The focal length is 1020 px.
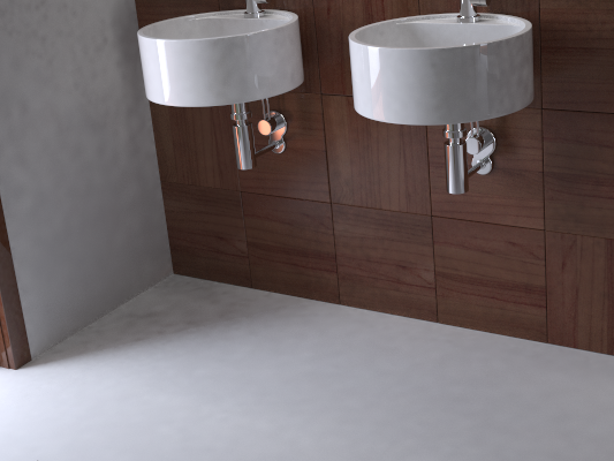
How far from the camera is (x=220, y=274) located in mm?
3226

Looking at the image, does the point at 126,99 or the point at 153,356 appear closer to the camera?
the point at 153,356

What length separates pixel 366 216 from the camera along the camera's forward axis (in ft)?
9.31

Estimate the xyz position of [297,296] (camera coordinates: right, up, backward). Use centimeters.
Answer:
(-3, -20, -308)

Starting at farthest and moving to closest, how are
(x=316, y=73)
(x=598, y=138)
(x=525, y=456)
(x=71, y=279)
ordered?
1. (x=71, y=279)
2. (x=316, y=73)
3. (x=598, y=138)
4. (x=525, y=456)

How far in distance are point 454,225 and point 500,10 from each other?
1.94 feet

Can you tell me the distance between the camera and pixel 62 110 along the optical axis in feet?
9.32

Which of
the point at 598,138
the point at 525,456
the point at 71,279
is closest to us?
the point at 525,456

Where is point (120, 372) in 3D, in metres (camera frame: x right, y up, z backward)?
(-0.49, -0.37, -2.76)

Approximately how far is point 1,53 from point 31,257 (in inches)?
22.0

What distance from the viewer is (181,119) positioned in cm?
308

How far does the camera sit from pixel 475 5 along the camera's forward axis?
93.5 inches

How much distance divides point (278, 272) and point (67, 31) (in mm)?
928

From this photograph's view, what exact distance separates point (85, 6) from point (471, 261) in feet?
4.21

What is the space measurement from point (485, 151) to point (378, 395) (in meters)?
0.66

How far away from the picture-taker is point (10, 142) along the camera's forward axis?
271 centimetres

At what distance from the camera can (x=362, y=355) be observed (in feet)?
8.91

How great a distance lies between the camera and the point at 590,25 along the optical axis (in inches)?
90.6

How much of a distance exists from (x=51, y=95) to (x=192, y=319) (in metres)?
0.76

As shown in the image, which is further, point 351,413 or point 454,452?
point 351,413

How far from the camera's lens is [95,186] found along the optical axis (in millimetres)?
2988

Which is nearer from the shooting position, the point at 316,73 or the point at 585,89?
the point at 585,89

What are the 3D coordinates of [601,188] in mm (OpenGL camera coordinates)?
(710, 101, -2432)
